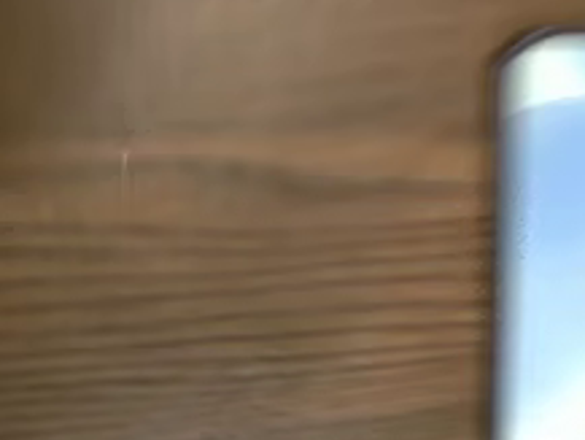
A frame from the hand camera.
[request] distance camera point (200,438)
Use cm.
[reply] 21.3 cm.
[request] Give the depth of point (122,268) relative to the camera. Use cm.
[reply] 20.0 cm.
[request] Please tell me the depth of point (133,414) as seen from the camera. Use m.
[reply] Looks like 0.207 m.
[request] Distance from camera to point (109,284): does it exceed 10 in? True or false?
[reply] false
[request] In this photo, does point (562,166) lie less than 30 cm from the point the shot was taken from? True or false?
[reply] true
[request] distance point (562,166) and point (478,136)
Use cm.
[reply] Around 2.2 cm, point to point.
